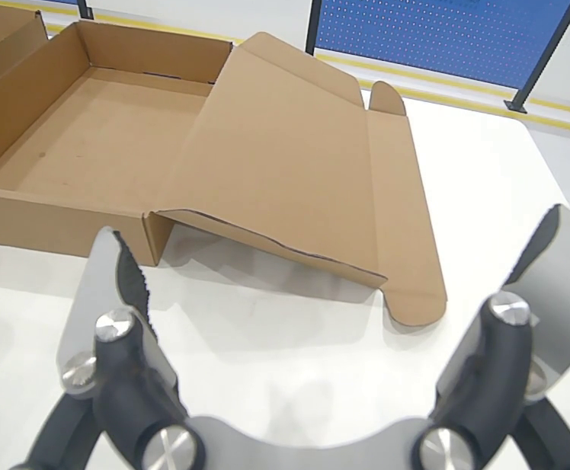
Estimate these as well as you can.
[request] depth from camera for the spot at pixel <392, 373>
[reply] 11.3 in
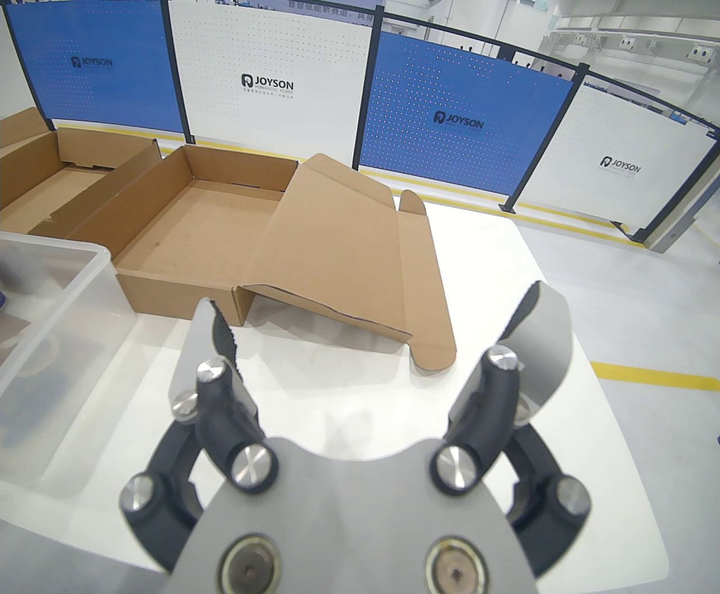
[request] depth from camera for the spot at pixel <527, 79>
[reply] 70.3 in
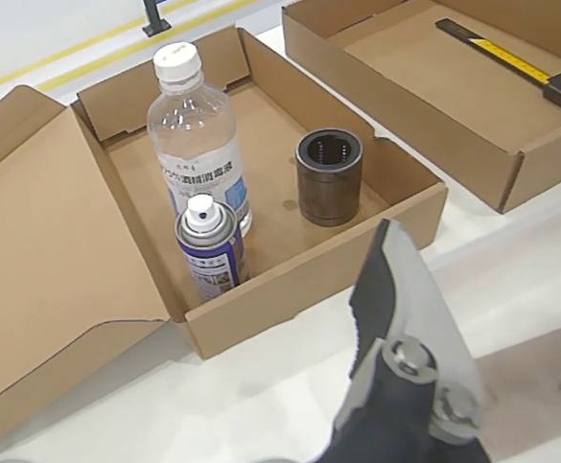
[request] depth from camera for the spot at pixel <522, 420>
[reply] 13.0 in
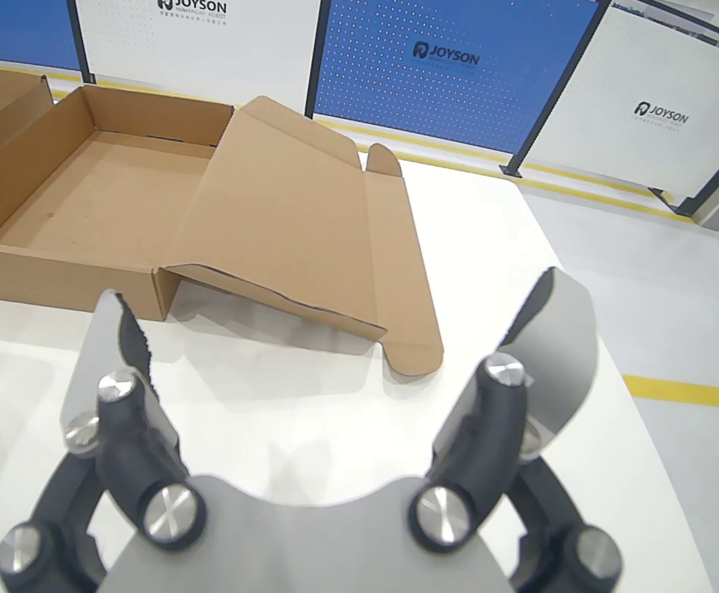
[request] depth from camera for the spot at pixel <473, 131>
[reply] 93.1 in
